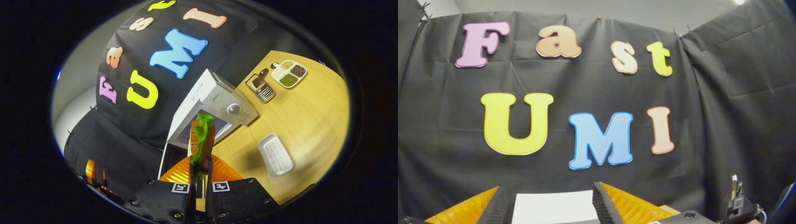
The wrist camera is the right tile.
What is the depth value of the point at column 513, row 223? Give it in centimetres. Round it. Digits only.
39
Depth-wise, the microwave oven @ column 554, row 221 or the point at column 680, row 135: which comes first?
microwave oven @ column 554, row 221
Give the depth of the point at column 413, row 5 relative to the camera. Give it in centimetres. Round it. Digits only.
45
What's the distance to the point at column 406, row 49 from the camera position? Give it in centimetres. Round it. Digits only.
49
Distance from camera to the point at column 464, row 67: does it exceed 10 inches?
Yes
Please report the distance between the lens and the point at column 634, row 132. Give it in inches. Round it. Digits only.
39
